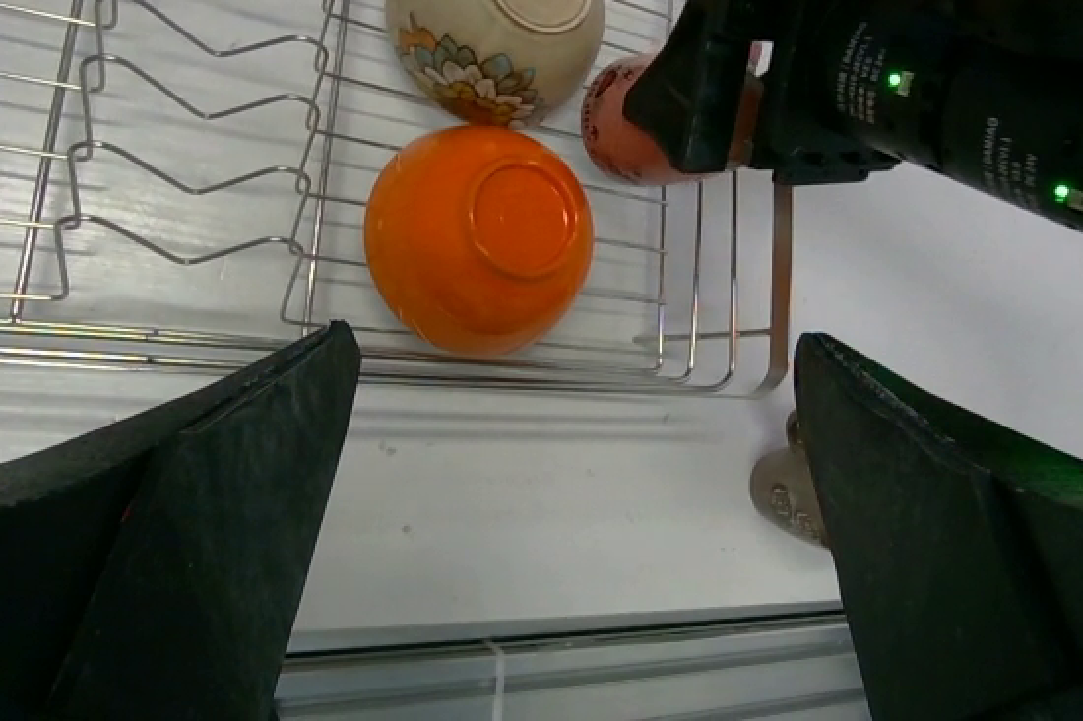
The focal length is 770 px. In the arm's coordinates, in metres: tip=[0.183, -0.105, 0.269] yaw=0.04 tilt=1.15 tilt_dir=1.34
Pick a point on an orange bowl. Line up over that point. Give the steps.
Orange bowl: pixel (477, 217)
Going straight down, the gripper lands at: (319, 379)
Gap right in the picture: about 0.046 m
Gap up in the picture: about 0.069 m
Picture right, in the arm's axes = (cos(yaw), sin(yaw)) = (cos(0.04), sin(0.04)) = (0.999, 0.040)
Picture up, in the arm's axes = (-sin(yaw), cos(yaw)) = (-0.040, 0.999)
Move = gap right * picture right + gap up * picture up = 0.046 * (0.999, 0.040) + 0.069 * (-0.040, 0.999) = (0.043, 0.071) m
Target = tip + move = (0.183, -0.105) + (0.043, 0.071) = (0.226, -0.034) m
Distance to move = sqrt(0.043^2 + 0.071^2) = 0.083 m
Already lined up (within 0.02 m)? 0.083 >= 0.02, so no
